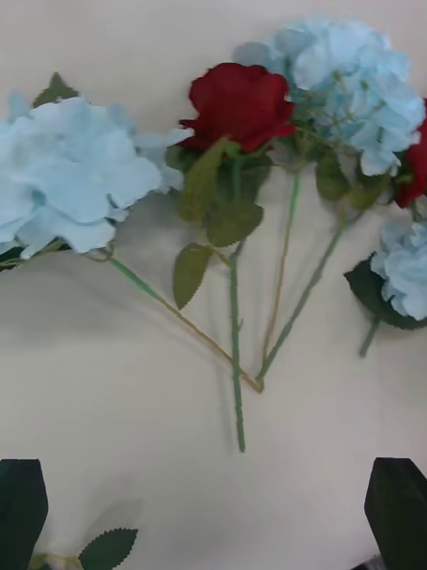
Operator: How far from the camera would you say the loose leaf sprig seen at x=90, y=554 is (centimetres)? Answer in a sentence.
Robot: The loose leaf sprig seen at x=90, y=554 appears at a camera distance of 27.0 centimetres.
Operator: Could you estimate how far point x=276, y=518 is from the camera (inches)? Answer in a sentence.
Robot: From the lens, point x=276, y=518 is about 13.7 inches away.
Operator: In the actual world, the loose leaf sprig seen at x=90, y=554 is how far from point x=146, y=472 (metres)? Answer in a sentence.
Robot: Measured in 3D, the distance from the loose leaf sprig seen at x=90, y=554 to point x=146, y=472 is 0.067 metres.
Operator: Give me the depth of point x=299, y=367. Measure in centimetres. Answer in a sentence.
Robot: In this image, the depth of point x=299, y=367 is roughly 35.4 centimetres.
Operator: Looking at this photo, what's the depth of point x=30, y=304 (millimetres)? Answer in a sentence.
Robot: From where the picture was taken, point x=30, y=304 is about 263 millimetres away.
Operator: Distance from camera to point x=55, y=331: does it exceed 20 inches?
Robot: no
